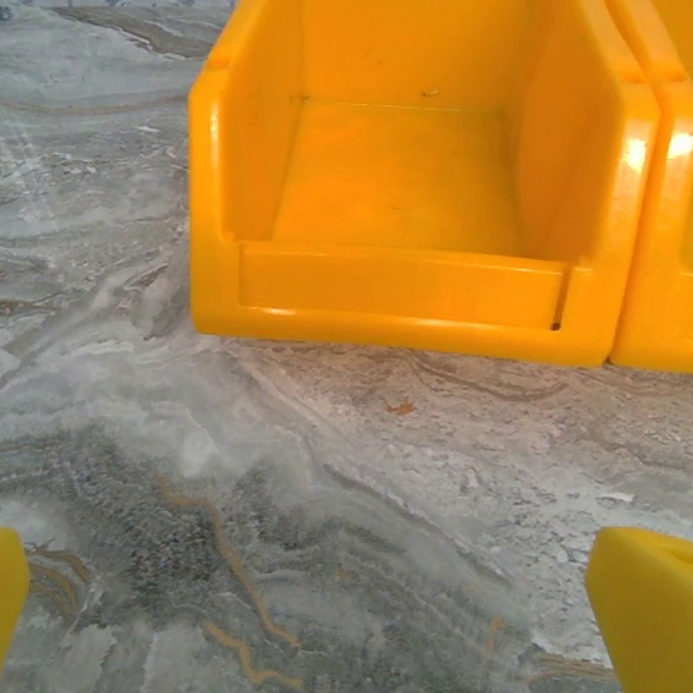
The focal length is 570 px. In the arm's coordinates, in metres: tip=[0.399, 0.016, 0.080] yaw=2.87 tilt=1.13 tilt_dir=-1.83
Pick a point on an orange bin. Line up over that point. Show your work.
Orange bin: at (420, 169)
Going straight down, the gripper lands at: (310, 645)
Error right in the image ≈ 0.050 m
Error up in the image ≈ 0.188 m
Image right, in the arm's axes = (cos(yaw), sin(yaw)) = (cos(2.87), sin(2.87)) = (-0.963, 0.268)
Image up, in the arm's axes = (-sin(yaw), cos(yaw)) = (-0.268, -0.963)
Move = error right × image right + error up × image up = 0.050 × (-0.963, 0.268) + 0.188 × (-0.268, -0.963) = (-0.099, -0.168) m
Target = tip + move = (0.399, 0.016) + (-0.099, -0.168) = (0.300, -0.152) m
Distance to move = √((-0.099)² + (-0.168)²) = 0.195 m
Lined up before moving (within 0.02 m)? 0.195 ≥ 0.02, so no
